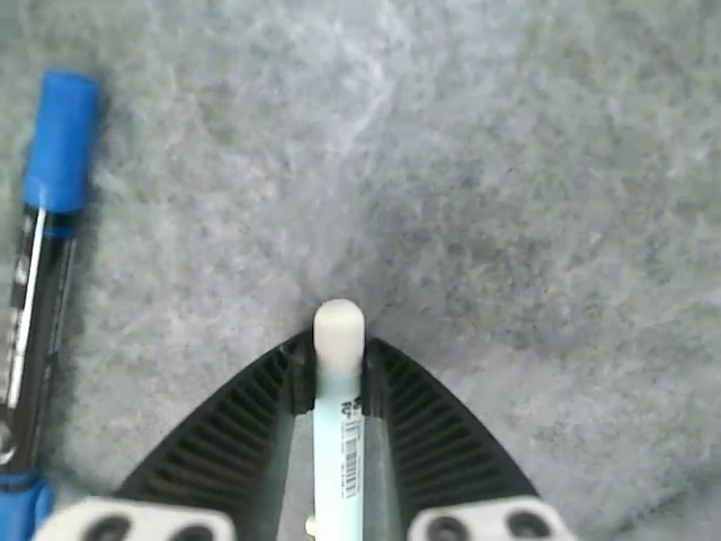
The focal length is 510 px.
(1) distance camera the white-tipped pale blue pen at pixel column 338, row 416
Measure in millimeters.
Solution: 124
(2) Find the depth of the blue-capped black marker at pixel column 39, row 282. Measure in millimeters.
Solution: 111
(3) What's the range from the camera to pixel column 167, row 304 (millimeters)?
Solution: 118
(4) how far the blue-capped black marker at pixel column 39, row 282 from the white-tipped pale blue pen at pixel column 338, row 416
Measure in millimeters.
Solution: 73
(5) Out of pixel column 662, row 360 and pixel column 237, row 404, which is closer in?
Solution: pixel column 237, row 404
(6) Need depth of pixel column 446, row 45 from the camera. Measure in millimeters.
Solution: 100
